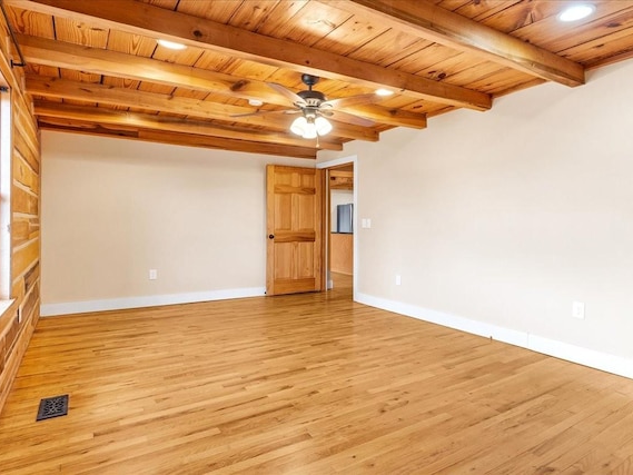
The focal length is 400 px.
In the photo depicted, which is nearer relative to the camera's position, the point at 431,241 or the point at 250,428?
the point at 250,428

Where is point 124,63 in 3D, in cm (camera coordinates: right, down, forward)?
(-136, -123, 286)

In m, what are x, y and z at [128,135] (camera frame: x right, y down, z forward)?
(-2.38, -1.30, 5.14)

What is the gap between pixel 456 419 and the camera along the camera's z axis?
2196 millimetres

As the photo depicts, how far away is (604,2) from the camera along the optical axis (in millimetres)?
2103

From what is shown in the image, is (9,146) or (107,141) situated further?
(107,141)

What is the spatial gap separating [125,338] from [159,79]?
2.36 meters

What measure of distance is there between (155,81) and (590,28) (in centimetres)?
297

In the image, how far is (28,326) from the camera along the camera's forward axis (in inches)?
140

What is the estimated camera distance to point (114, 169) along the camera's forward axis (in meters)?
5.10

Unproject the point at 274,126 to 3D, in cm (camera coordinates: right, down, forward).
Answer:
(-47, -126, 453)

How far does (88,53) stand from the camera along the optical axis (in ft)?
8.99

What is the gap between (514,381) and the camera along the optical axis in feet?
8.97

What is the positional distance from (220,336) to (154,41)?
2.55m

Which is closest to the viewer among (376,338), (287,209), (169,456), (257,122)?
(169,456)

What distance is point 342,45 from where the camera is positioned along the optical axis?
8.85ft

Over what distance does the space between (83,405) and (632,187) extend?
3896 mm

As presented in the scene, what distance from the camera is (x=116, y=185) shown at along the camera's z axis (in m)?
5.10

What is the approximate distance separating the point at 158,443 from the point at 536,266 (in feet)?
10.2

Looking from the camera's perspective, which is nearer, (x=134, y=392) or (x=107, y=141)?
(x=134, y=392)

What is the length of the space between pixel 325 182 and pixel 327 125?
2.99 meters

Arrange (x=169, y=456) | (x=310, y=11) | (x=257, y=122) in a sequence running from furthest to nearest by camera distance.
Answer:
(x=257, y=122), (x=310, y=11), (x=169, y=456)

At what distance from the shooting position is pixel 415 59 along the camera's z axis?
2926mm
